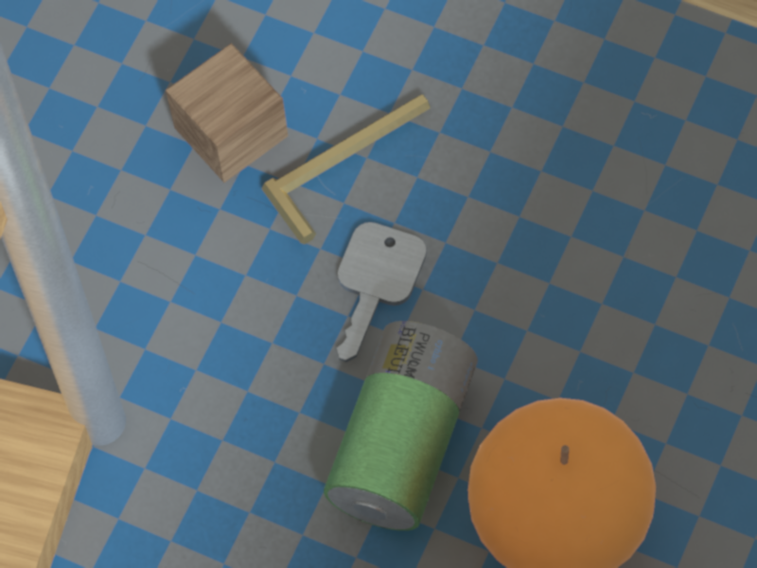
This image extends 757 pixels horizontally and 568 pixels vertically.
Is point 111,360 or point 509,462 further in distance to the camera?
point 111,360

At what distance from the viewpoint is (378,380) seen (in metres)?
0.823

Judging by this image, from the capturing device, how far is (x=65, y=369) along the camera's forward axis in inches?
31.06

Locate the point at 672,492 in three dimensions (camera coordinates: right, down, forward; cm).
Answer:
(9.7, 6.9, 83.4)

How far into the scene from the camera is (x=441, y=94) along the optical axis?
901mm

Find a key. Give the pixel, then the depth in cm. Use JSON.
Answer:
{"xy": [377, 275], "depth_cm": 86.8}

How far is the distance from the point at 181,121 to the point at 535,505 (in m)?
0.201

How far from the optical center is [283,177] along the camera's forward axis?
2.896ft

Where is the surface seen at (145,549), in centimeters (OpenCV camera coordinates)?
(-7.7, 8.7, 83.2)

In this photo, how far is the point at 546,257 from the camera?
0.872m

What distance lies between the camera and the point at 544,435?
2.580 ft

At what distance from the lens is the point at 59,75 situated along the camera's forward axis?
0.910 meters

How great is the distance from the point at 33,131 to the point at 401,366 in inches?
6.82

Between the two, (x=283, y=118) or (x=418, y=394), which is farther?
(x=283, y=118)

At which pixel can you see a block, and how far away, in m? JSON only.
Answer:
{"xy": [227, 113], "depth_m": 0.868}

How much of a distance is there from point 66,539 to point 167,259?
0.348 ft

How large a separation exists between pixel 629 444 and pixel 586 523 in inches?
1.22

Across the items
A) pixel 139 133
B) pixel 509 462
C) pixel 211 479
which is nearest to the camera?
pixel 509 462

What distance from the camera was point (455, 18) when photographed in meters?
0.914
